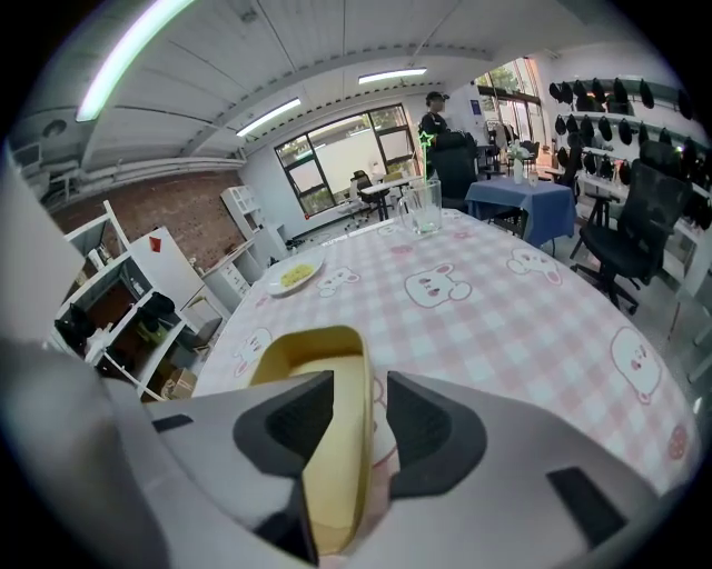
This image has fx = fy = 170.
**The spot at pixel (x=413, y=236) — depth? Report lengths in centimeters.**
36.6 cm.

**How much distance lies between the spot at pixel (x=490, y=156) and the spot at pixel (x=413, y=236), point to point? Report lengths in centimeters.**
575.4 cm.

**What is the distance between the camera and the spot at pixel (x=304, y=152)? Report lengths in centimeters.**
356.5 cm.

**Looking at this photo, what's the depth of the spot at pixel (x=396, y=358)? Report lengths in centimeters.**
16.6 cm.

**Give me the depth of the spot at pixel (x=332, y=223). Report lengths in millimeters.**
4549 mm.

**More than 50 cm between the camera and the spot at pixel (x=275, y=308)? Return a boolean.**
False

